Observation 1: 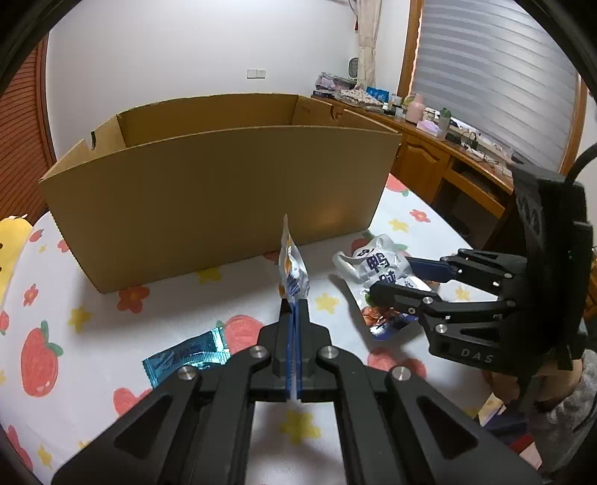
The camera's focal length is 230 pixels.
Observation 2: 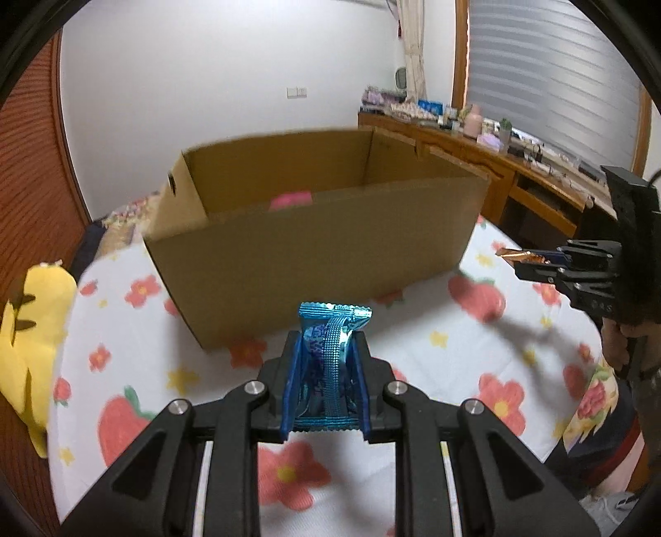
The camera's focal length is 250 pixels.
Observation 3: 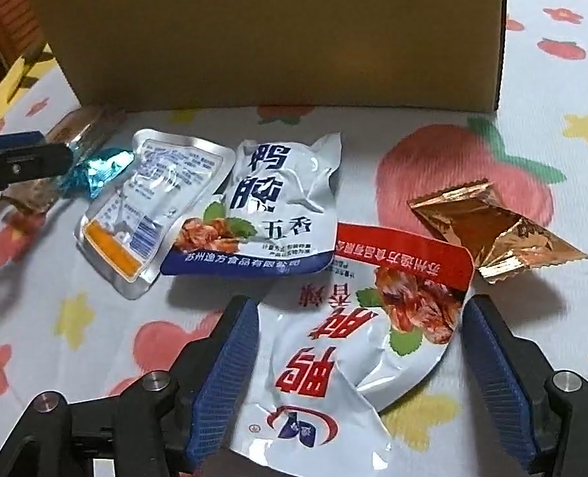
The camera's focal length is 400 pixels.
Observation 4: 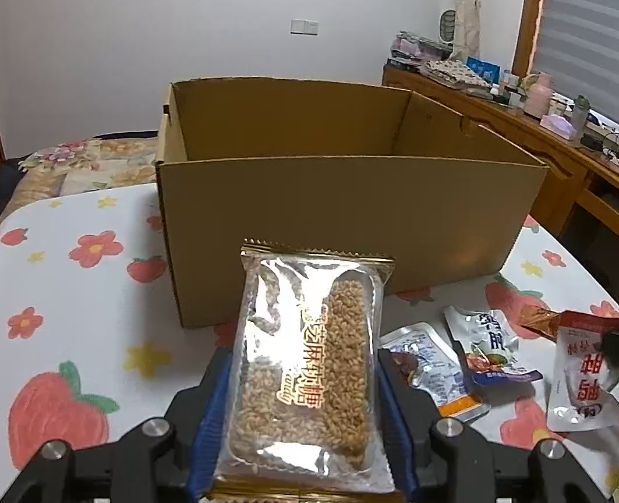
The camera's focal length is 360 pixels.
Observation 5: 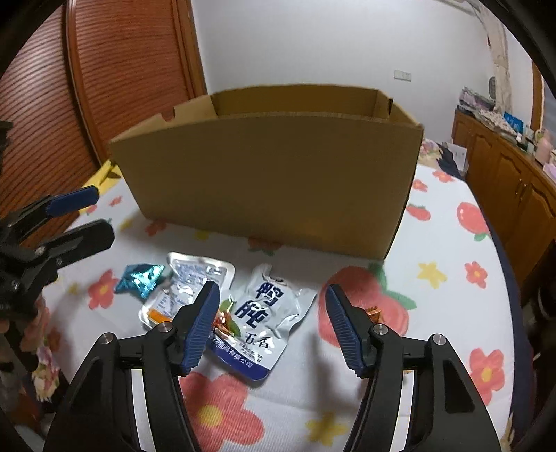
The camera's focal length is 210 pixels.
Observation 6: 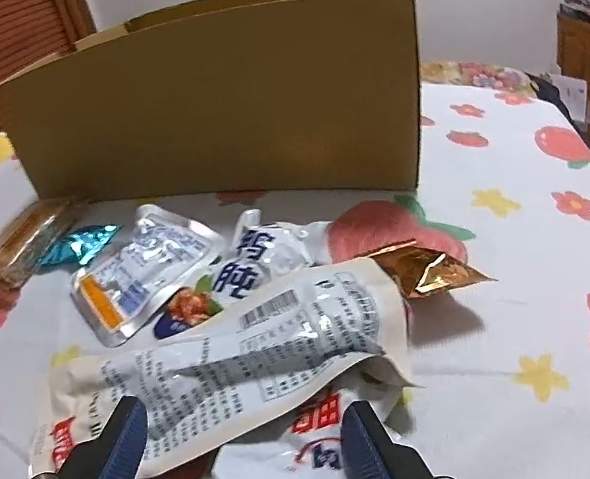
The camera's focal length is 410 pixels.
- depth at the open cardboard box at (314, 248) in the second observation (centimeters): 17.8
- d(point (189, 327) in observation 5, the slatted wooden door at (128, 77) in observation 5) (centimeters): 110.4
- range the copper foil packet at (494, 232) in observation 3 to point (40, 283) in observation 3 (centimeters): 21.5
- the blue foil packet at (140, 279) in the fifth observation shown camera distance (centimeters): 17.0
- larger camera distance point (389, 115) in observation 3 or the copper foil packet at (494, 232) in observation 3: point (389, 115) in observation 3
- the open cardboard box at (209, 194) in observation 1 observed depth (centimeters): 15.5
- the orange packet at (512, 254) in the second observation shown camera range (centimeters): 20.7
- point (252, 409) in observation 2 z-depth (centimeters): 6.8
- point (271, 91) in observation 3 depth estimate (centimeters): 21.4
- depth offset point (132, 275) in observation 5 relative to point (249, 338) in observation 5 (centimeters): 4.3
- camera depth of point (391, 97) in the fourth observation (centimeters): 42.3
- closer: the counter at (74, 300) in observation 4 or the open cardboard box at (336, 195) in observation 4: open cardboard box
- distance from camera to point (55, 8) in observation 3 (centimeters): 20.4
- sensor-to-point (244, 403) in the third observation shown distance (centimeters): 11.1
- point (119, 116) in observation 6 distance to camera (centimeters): 24.3
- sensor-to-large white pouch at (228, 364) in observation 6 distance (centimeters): 14.2
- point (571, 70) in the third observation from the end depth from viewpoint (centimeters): 132.0
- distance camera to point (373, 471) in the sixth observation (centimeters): 8.2
